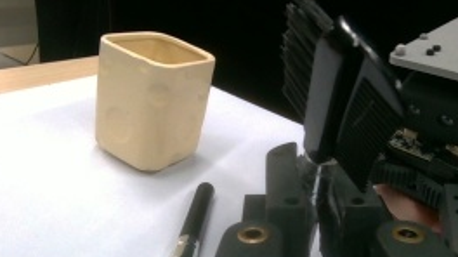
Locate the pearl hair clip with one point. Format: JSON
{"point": null}
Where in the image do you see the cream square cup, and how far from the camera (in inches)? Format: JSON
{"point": [153, 99], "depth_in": 12}
